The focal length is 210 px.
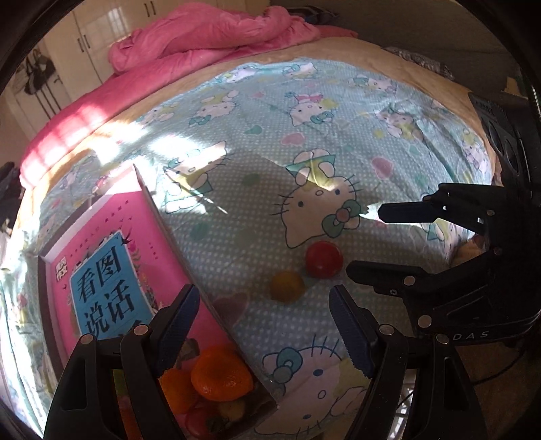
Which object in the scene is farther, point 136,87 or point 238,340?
point 136,87

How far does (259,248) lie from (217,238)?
0.137ft

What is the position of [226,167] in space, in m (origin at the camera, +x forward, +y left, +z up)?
(0.246, 0.049, 0.080)

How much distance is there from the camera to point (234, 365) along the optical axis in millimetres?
111

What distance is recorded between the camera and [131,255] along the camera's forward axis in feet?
0.620

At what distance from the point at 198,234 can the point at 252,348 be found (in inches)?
4.70

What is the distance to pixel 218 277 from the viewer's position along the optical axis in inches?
7.00

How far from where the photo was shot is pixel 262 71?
409 millimetres

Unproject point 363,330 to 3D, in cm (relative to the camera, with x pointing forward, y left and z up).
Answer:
(7.1, -3.9, -4.0)

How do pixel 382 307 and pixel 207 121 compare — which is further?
pixel 207 121

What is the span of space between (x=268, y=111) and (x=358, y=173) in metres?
0.189

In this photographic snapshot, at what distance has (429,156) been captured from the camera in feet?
0.716

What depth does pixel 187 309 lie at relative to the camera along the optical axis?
9.4 cm

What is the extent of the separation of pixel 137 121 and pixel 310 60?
1.590 ft

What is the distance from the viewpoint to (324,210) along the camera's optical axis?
0.203 meters

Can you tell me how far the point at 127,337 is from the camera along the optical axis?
62mm

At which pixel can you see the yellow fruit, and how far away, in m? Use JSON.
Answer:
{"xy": [287, 286], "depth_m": 0.156}
